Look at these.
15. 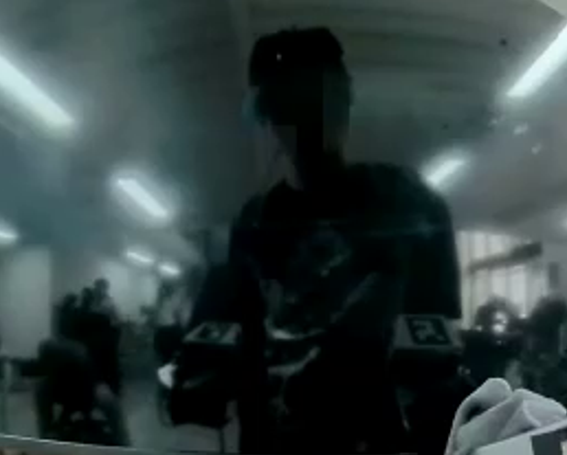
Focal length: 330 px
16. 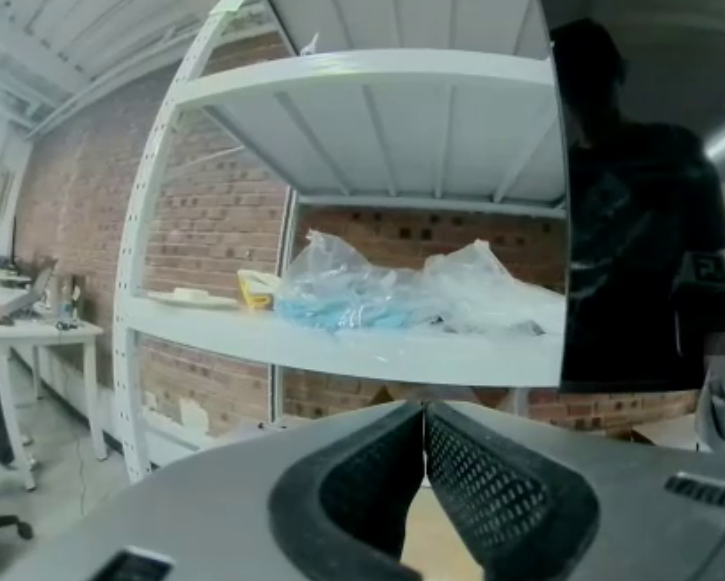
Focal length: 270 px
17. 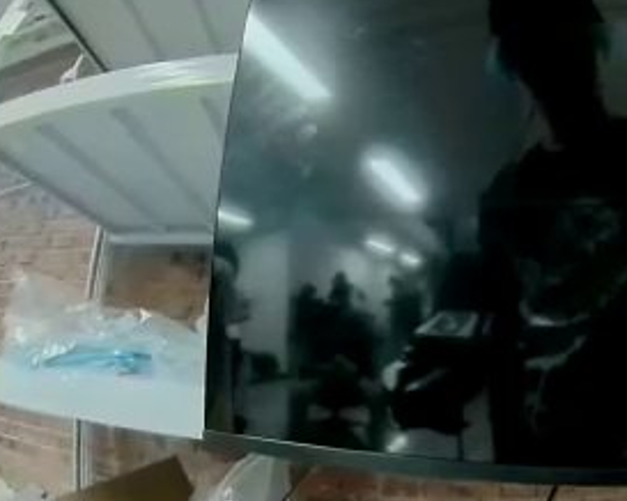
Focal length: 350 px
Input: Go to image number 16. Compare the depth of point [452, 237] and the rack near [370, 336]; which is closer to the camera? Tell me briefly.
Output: The rack near [370, 336] is nearer.
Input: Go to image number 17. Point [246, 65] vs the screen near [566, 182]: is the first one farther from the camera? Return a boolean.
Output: True
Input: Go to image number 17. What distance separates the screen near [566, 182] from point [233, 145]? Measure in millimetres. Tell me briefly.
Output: Estimated: 273mm.
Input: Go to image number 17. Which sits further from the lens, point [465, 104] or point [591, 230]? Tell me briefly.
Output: Point [465, 104] is farther.
